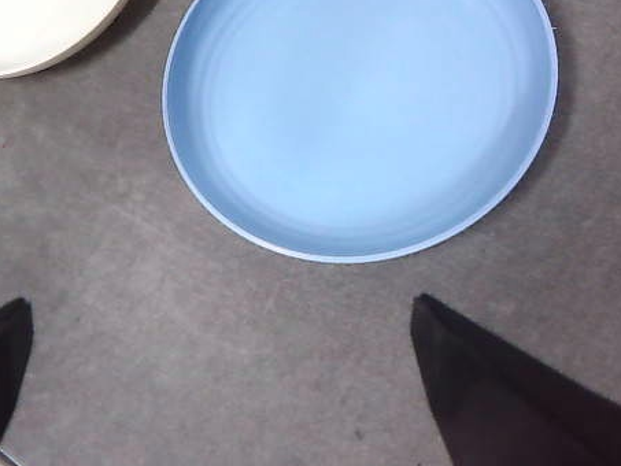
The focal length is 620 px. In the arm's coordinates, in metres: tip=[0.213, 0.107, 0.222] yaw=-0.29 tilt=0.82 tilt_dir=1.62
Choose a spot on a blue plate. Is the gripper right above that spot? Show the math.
Blue plate: at (362, 70)
Going straight down, the gripper lands at: (358, 378)
Error right in the image ≈ 0.016 m
Error up in the image ≈ 0.159 m
Image right, in the arm's axes = (cos(yaw), sin(yaw)) = (cos(-0.29), sin(-0.29)) = (0.958, -0.286)
Image up, in the arm's axes = (-sin(yaw), cos(yaw)) = (0.286, 0.958)
Move = error right × image right + error up × image up = 0.016 × (0.958, -0.286) + 0.159 × (0.286, 0.958) = (0.061, 0.148) m
New position = tip + move = (0.213, 0.107) + (0.061, 0.148) = (0.274, 0.255) m
Length of the move = √(0.061² + 0.148²) = 0.160 m
Lined up (within 0.02 m)? 0.160 ≥ 0.02, so no
